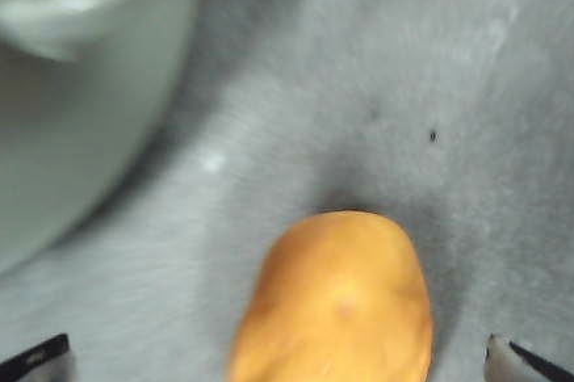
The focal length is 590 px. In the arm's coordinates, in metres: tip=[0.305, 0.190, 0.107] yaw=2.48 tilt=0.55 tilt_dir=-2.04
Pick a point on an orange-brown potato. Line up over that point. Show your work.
Orange-brown potato: at (331, 349)
Where the gripper would land: (296, 347)
Offset right in the picture: about 0.010 m
Offset up in the picture: about 0.000 m
Picture right, in the arm's axes = (cos(yaw), sin(yaw)) = (cos(2.48), sin(2.48)) = (-0.789, 0.614)
Picture up, in the arm's axes = (-sin(yaw), cos(yaw)) = (-0.614, -0.789)
Move = offset right * picture right + offset up * picture up = 0.010 * (-0.789, 0.614) + 0.000 * (-0.614, -0.789) = (-0.008, 0.006) m
New position = tip + move = (0.305, 0.190) + (-0.008, 0.006) = (0.297, 0.196) m
Length of the move = sqrt((-0.008)^2 + 0.006^2) = 0.010 m
Lined up already (within 0.02 m)? 0.010 < 0.02, so yes
